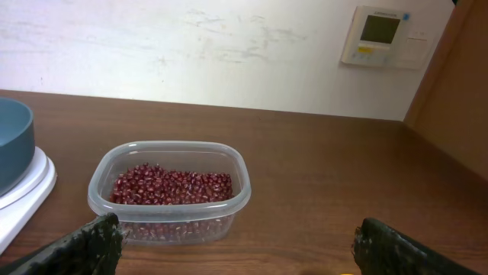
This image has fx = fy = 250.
Question: Which way is the blue bowl at 17,144 from the gripper, left or right?
Answer: Left.

Question: Along the direction of approach, how far does the blue bowl at 17,144 lie ahead of the tips, in cm? Spell it out.
Answer: Fourteen centimetres.

